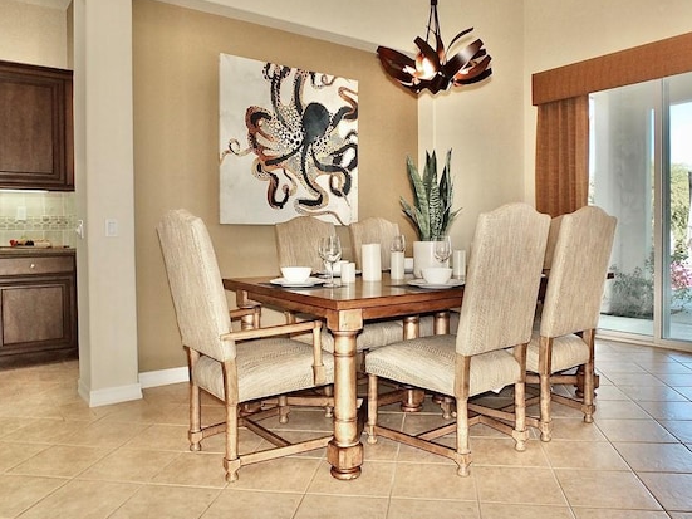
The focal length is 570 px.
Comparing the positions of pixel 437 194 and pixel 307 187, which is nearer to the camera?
pixel 437 194

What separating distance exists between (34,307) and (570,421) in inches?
150

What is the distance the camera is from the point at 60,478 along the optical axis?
2.28m

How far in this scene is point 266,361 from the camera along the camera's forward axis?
2297mm

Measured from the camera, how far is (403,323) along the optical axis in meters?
3.06

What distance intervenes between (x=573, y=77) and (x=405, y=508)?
4.29m

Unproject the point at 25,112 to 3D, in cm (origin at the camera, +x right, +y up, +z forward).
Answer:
(-250, 115, 446)

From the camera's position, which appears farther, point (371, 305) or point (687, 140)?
point (687, 140)

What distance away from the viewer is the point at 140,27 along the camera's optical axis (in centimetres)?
354

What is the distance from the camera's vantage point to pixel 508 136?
5.33 m

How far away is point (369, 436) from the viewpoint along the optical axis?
8.53 ft

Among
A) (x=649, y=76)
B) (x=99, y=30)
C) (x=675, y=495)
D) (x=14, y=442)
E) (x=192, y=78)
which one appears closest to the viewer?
(x=675, y=495)

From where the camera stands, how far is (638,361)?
4.13m

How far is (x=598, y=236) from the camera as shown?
2.66 m

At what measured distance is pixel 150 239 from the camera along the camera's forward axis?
3.66 meters

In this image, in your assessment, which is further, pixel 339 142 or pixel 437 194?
pixel 339 142

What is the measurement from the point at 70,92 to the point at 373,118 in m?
2.47

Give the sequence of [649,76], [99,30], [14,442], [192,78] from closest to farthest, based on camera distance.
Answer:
[14,442], [99,30], [192,78], [649,76]

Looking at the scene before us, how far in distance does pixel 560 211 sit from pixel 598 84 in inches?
44.7

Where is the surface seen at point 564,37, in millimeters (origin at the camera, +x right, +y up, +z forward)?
(1996, 2030, 5074)

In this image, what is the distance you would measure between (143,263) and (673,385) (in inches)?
134

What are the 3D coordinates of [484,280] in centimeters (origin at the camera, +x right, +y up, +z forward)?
(53, -8, 217)

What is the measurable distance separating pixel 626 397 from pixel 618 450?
0.88 m
